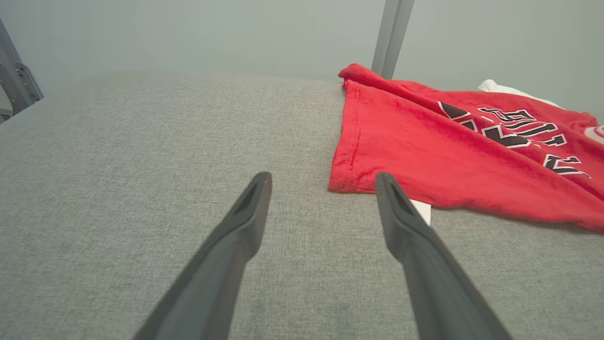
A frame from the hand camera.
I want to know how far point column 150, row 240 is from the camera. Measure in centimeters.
18.0cm.
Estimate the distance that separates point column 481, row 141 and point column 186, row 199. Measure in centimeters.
29.3cm.
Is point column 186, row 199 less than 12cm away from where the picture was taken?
No.
